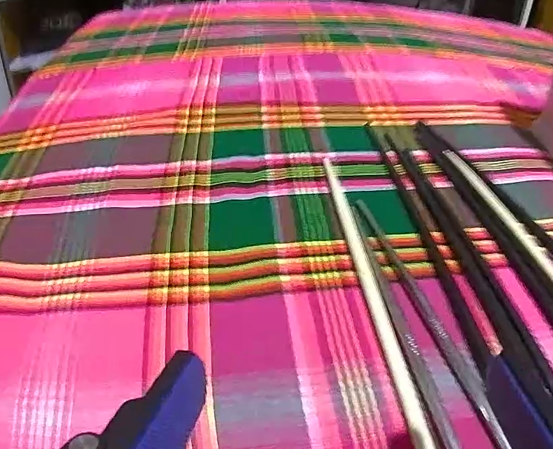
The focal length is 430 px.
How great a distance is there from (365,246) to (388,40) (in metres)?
0.32

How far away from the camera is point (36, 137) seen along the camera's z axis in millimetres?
295

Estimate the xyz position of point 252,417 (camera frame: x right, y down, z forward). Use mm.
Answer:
(-11, 74, 153)

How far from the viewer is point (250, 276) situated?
0.669 ft

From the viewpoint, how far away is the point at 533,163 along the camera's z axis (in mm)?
274

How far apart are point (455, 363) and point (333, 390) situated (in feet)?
0.18

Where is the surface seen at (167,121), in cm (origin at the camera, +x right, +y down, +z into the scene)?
(-8.2, -7.5, 30.4)

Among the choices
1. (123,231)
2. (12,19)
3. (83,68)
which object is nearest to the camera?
(123,231)

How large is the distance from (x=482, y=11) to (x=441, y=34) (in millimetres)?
1343

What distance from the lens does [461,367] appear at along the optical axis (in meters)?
0.16

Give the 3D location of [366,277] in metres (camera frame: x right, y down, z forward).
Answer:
(0.043, 0.026, 0.201)

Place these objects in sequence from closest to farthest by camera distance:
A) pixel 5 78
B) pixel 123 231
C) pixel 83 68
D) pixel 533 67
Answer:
pixel 123 231 → pixel 83 68 → pixel 533 67 → pixel 5 78

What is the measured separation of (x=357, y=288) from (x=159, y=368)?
0.10 m

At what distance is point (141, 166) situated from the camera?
0.27 metres

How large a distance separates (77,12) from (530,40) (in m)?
1.31

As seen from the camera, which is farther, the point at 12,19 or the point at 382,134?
the point at 12,19

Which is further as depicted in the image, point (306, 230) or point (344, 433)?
point (306, 230)

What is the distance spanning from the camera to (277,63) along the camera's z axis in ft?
1.26

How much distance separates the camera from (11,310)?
7.30 inches

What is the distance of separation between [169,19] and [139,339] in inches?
18.18

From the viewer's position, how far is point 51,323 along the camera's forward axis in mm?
182

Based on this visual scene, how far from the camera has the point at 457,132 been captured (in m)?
0.30

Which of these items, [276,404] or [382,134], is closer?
[276,404]
